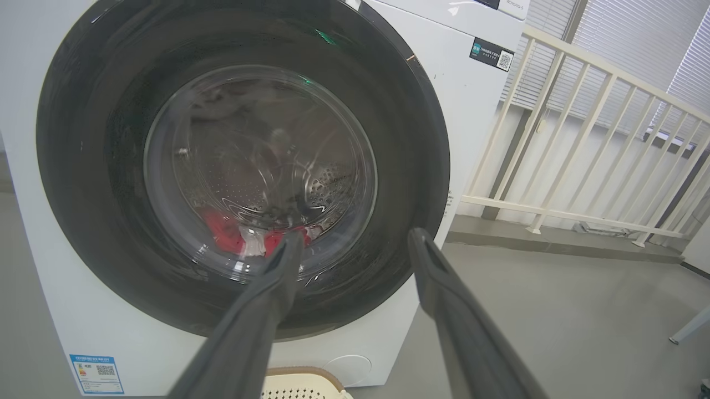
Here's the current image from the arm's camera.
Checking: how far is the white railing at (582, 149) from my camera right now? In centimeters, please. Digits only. 152.6
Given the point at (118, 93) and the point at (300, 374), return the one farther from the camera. point at (300, 374)
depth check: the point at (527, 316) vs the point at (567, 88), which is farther point at (567, 88)
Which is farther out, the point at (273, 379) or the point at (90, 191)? point at (273, 379)
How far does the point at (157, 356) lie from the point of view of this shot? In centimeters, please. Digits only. 44.8
